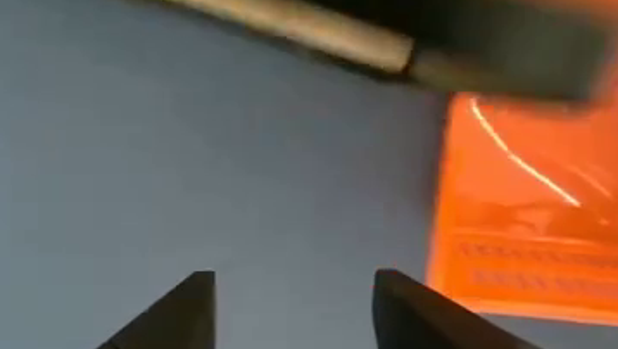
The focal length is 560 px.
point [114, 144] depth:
9.6 in
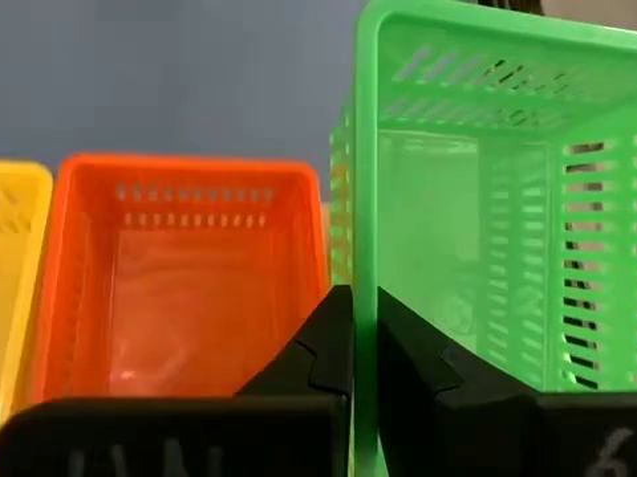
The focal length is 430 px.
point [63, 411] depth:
1.3 in
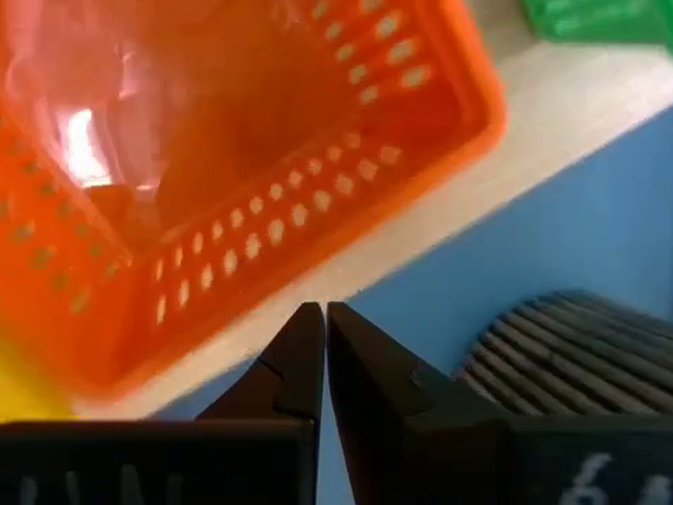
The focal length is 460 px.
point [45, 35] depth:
4.9 in
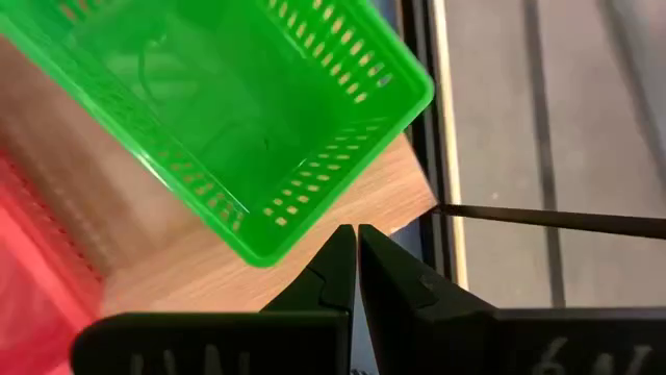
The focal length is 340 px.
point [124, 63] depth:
7.0 in
